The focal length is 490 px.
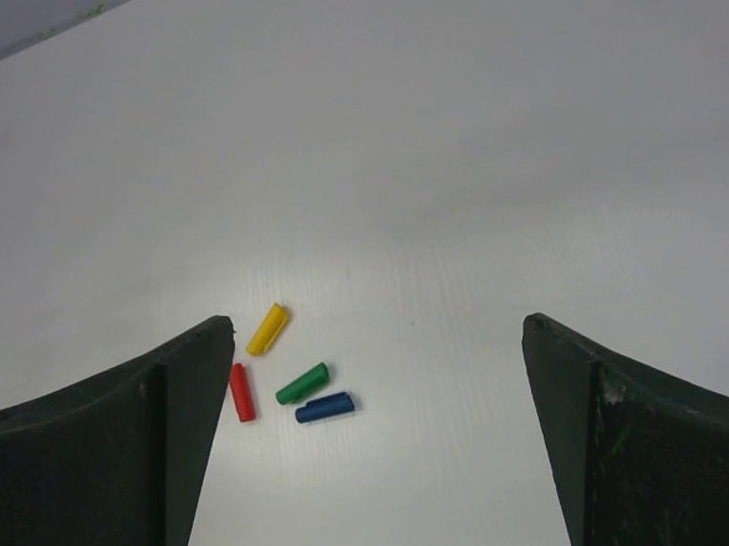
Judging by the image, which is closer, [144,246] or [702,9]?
[702,9]

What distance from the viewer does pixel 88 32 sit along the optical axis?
0.543 metres

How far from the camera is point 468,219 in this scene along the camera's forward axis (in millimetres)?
335

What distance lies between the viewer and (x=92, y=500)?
0.079 metres

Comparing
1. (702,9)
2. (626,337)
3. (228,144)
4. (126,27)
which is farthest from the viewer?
(126,27)

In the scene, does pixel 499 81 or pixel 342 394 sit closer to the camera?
pixel 342 394

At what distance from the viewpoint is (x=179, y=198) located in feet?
1.427

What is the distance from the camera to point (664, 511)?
74mm

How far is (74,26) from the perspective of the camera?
560 millimetres

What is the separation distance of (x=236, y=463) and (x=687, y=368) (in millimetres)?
299

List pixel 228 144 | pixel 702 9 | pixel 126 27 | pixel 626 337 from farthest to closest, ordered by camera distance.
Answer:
pixel 126 27, pixel 228 144, pixel 702 9, pixel 626 337

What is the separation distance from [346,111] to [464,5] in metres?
0.124

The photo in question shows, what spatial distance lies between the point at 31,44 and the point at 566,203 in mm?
632

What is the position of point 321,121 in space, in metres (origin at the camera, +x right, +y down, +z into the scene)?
(-0.035, -0.124, 0.400)

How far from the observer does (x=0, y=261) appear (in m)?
0.499

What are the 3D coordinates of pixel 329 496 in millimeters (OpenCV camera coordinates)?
(-23, 148, 323)

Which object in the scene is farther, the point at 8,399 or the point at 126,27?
the point at 126,27

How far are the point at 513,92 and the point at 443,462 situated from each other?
0.846 ft

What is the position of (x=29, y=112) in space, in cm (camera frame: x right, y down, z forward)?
(-37.1, -17.7, 54.5)

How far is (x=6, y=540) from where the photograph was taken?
0.215 feet

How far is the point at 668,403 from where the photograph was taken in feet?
0.252

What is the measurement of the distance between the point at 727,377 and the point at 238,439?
0.314 meters

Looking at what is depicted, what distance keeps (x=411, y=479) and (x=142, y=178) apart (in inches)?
13.97
